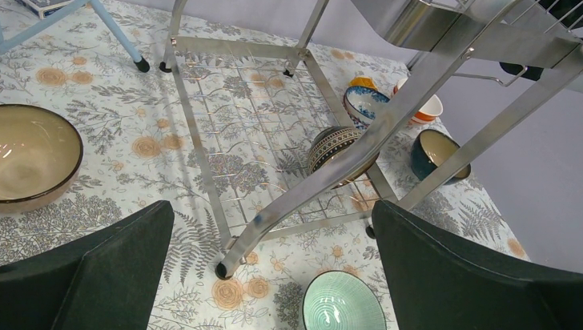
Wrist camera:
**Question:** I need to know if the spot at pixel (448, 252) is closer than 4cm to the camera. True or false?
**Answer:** false

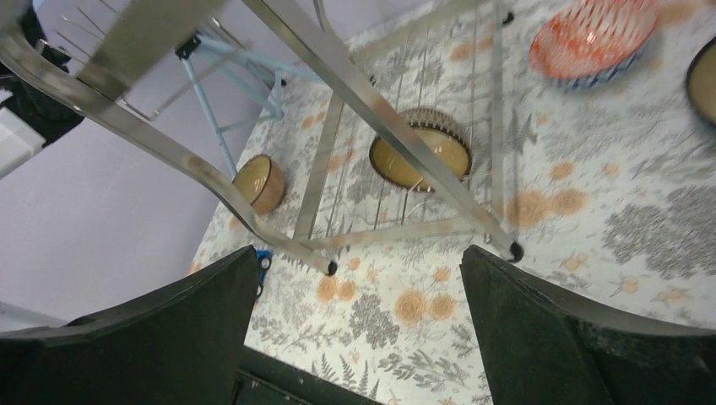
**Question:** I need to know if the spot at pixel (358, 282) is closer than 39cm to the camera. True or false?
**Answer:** false

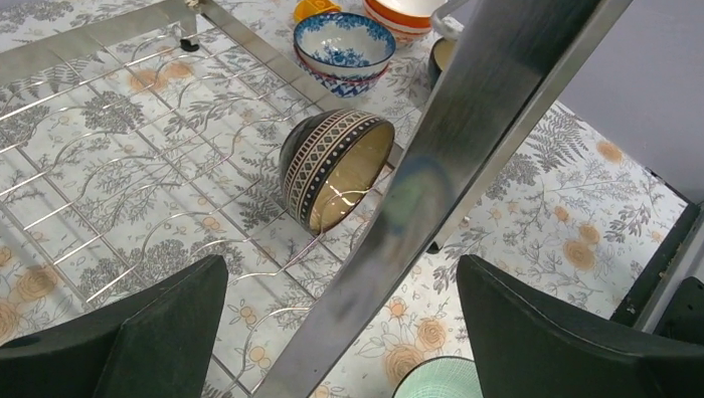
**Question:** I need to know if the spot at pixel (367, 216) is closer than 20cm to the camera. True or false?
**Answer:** false

